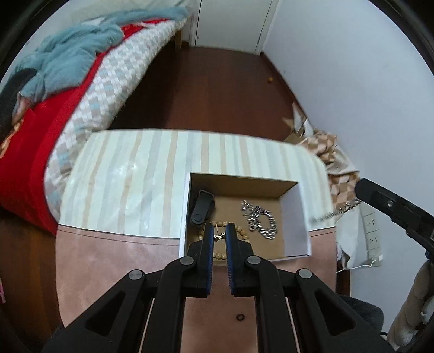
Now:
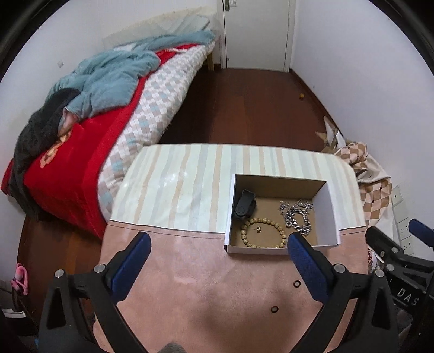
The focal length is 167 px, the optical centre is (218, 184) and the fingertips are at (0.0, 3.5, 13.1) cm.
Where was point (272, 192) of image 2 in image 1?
[233, 190]
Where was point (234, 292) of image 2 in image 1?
[195, 302]
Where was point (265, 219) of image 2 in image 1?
[226, 222]
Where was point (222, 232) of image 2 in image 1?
[177, 238]
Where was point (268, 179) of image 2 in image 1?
[229, 178]
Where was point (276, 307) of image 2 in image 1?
[242, 315]
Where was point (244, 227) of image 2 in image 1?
[202, 232]
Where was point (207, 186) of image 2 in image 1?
[159, 181]
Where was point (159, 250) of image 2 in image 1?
[111, 259]
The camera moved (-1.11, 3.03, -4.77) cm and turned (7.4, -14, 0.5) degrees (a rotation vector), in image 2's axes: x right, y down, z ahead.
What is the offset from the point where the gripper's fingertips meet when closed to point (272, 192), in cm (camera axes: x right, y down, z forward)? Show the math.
Same point in image 1: (233, 190)
Lens distortion: small
Without the rotation = (233, 190) rotated by (-7.4, 14, -0.5) degrees = (277, 213)
Parallax in y = 213 - 192 = 21 px
Pixels from centre = 213 - 184 = 29 px
Depth = (focal length · move down - pixels from centre · move ahead) / parallax = (167 · 3.03 - 29 · (-4.77)) / 21 = (506.01 - (-138.33)) / 21 = 644.34 / 21 = 30.7 cm
Right of the camera ≈ 10.3 cm
Down from the camera ≈ 1.6 cm
From the fingertips = (right, down, depth) - fingertips = (10.3, 1.6, 30.7) - (0.0, 3.5, 13.1) = (10.3, -1.9, 17.6) cm
Between the fingers? no
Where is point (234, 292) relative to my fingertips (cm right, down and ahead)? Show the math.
Same point in image 1: (195, 302)
Lens distortion: too large to triangulate
Estimated depth ≈ 23.5 cm
Right of the camera ≈ 2.7 cm
Down from the camera ≈ 17.9 cm
From the fingertips = (right, down, depth) - fingertips = (2.7, 17.9, 23.5) - (0.0, 3.5, 13.1) = (2.7, 14.4, 10.4) cm
Between the fingers? no
